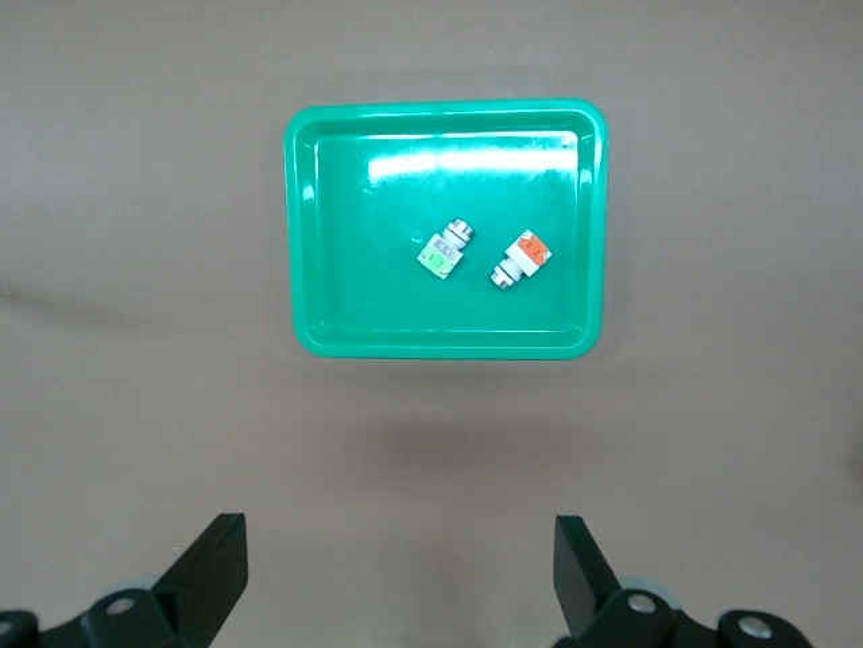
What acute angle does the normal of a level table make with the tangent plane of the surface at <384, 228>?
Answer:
90 degrees
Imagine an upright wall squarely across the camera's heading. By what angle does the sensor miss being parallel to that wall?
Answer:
79 degrees
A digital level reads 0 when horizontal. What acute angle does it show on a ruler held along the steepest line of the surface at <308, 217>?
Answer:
61 degrees
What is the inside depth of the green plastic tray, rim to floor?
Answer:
28 mm
